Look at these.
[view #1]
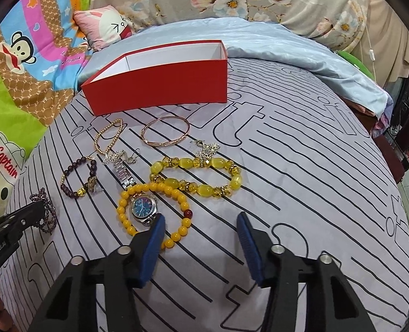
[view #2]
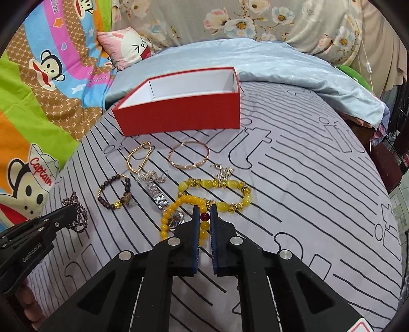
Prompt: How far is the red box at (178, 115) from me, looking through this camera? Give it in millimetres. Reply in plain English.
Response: Looking through the camera, the red box at (178, 115) is about 248 mm away.

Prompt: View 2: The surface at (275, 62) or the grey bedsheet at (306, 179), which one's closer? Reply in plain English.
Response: Checking the grey bedsheet at (306, 179) against the surface at (275, 62), the one with less depth is the grey bedsheet at (306, 179).

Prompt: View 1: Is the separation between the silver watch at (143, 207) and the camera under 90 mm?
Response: no

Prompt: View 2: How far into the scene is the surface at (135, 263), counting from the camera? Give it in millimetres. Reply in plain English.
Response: In camera coordinates, the surface at (135, 263) has a depth of 59 mm.

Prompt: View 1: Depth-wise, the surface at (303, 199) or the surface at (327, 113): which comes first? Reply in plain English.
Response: Looking at the surface at (303, 199) and the surface at (327, 113), what sits nearer the lens is the surface at (303, 199).

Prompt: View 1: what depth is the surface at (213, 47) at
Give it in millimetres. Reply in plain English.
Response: The surface at (213, 47) sits 310 mm from the camera.

